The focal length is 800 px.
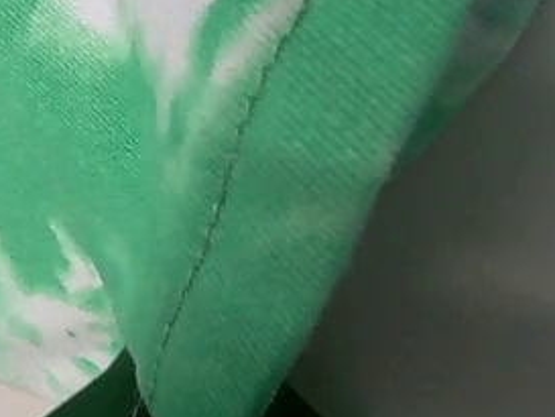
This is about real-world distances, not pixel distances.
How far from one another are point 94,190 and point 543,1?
7.8 centimetres

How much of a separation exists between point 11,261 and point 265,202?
0.307 ft

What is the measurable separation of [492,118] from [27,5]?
0.074 meters

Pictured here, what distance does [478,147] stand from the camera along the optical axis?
107mm

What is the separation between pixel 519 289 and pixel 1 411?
0.161 meters

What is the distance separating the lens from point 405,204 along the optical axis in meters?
0.117

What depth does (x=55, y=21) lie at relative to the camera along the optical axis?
125 millimetres

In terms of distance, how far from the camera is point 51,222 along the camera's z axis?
0.150 m

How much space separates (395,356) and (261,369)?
0.048 m

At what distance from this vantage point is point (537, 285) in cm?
11.2

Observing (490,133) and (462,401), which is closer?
(490,133)

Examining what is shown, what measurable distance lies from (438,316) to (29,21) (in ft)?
0.262

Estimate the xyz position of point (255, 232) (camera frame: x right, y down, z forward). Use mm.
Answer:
(-3, 3, 86)

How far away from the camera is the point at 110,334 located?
6.13 inches

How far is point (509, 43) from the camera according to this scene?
97mm

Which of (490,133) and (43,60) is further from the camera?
(43,60)

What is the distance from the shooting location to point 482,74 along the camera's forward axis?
100 millimetres

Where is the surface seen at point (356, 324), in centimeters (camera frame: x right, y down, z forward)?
(1.3, 1.9, 13.3)

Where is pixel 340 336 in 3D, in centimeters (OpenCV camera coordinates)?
(1.1, 2.2, 13.6)

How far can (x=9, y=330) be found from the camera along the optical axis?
0.170 metres
